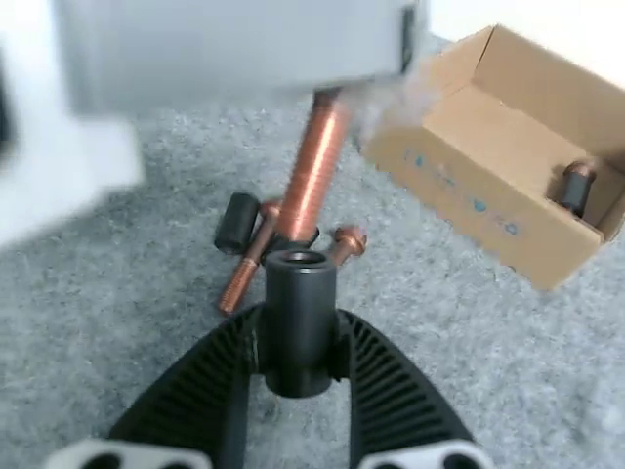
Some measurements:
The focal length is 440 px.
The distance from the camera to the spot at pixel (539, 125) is 0.36 m.
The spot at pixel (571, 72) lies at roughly 0.32 m from the camera.
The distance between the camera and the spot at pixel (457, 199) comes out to 0.27 m.
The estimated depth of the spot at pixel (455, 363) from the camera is 0.22 m.
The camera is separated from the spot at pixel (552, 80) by 0.33 m.
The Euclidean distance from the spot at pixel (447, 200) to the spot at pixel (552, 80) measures 0.15 m.
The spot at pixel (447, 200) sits 0.27 m from the camera.
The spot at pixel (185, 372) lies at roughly 0.09 m from the camera.
